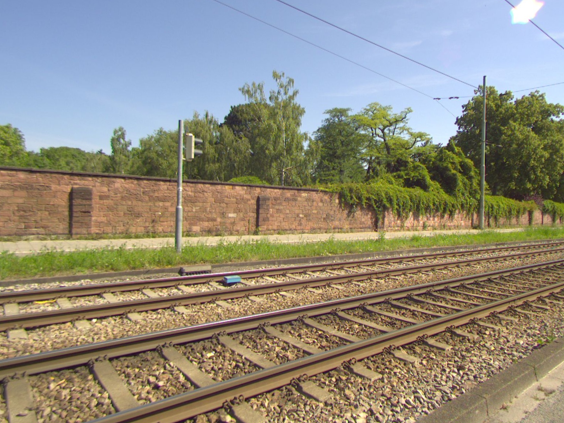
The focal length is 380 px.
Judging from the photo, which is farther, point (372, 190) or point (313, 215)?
point (372, 190)

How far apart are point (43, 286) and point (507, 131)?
4673cm

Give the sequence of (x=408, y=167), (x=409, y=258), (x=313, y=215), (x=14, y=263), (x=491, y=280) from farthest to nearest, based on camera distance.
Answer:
(x=408, y=167) → (x=313, y=215) → (x=409, y=258) → (x=491, y=280) → (x=14, y=263)

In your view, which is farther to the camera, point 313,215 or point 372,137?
point 372,137

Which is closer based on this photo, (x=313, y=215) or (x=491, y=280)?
(x=491, y=280)

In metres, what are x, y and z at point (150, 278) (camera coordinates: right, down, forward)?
(-2.64, 1.29, 7.91)

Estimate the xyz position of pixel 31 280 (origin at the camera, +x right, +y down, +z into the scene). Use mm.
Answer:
(-4265, 1139, 6827)

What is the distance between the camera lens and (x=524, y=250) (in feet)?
54.3

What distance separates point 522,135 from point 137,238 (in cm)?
4111

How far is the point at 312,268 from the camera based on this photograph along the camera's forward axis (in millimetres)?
9563

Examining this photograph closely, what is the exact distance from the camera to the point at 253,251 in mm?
10173

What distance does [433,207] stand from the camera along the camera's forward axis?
81.5 ft

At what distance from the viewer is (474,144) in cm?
4971

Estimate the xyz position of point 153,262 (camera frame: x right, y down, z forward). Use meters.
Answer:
(-2.69, 1.02, 8.28)

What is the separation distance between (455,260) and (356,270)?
4.45 m

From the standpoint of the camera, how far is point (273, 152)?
3563cm

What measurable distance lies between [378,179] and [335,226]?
17.6ft

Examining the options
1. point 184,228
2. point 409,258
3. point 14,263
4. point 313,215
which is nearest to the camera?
point 14,263

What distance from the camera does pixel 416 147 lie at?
147 feet

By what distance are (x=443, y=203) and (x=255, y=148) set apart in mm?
17116

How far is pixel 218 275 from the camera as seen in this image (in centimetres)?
801

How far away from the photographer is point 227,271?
350 inches

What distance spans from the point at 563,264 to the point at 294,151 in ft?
86.0
